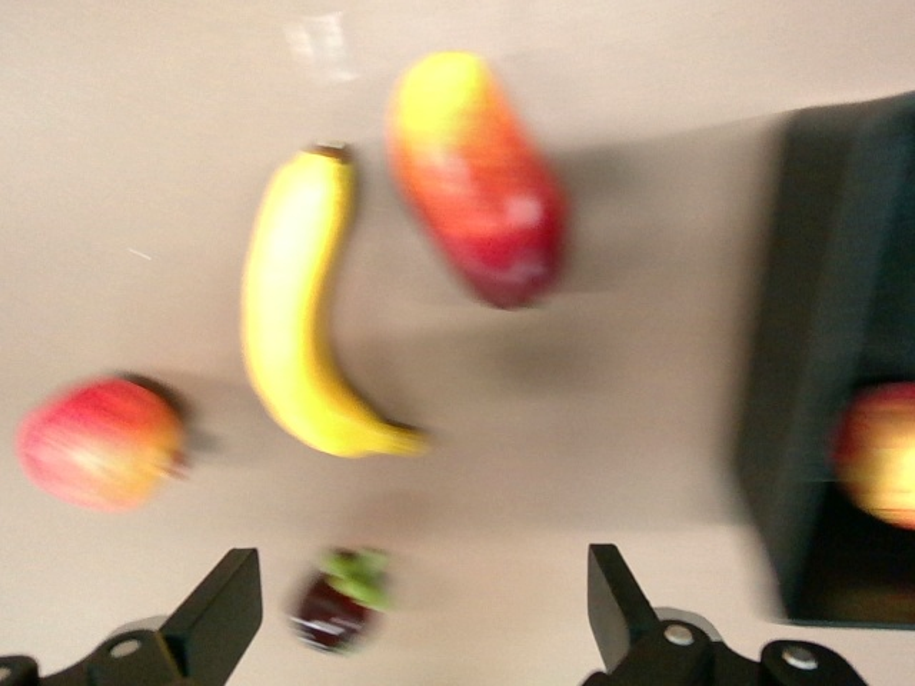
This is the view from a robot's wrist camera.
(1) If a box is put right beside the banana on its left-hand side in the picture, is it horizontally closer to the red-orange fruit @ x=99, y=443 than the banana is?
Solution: Yes
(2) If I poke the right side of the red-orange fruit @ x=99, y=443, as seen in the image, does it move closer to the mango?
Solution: No
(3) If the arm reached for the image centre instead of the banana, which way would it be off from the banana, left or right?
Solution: Right
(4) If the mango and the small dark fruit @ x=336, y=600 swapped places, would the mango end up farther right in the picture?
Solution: No
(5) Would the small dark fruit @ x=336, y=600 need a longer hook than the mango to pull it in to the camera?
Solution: Yes
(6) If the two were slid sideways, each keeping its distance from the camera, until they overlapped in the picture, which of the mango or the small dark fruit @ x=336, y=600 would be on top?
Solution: The mango
